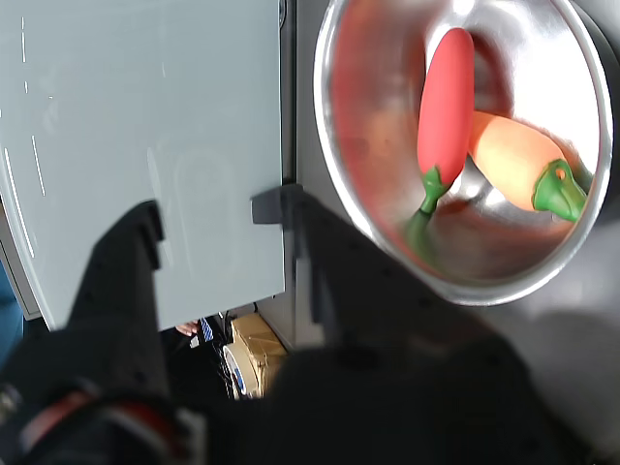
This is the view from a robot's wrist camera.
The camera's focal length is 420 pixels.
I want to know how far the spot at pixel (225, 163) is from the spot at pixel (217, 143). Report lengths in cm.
2.8 centimetres

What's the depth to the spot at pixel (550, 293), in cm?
26.3 centimetres

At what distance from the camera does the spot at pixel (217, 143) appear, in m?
0.498 metres

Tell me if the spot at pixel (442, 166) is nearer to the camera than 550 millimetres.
yes

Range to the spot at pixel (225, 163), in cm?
51.3 centimetres

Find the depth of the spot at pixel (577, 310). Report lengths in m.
0.243 metres

